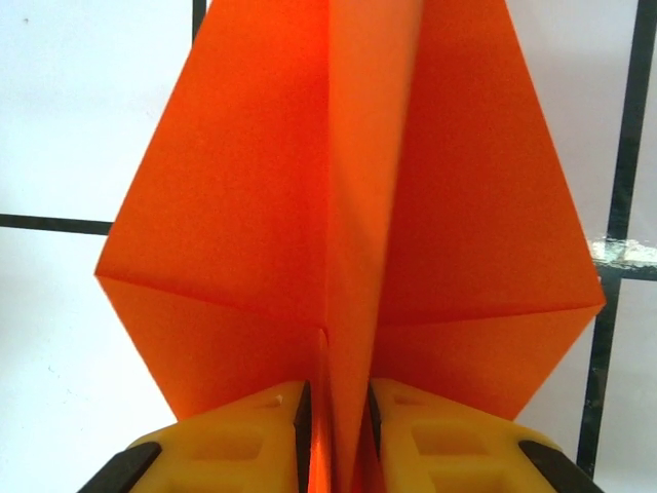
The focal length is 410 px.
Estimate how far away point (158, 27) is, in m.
0.105
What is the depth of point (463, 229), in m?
0.087
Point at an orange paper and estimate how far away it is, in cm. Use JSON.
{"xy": [438, 238], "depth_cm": 8.8}
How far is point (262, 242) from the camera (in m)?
0.093
